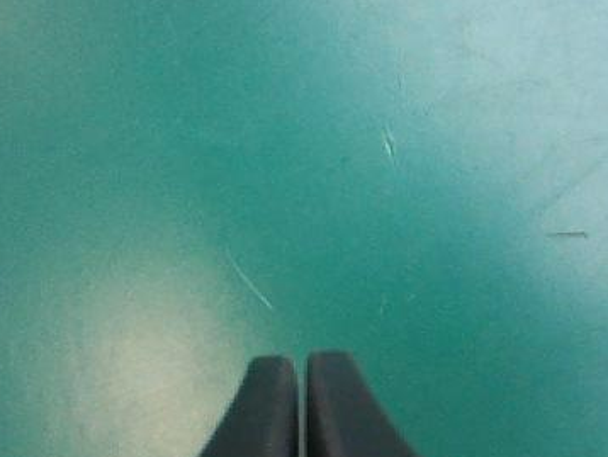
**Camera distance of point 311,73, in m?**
approx. 0.236 metres

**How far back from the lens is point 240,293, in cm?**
approx. 24.2 centimetres

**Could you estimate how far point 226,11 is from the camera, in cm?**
approx. 24.1 centimetres

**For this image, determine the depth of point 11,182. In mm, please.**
approx. 256 millimetres

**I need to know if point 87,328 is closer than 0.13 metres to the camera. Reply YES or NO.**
NO

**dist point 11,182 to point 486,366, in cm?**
approx. 15.0 centimetres

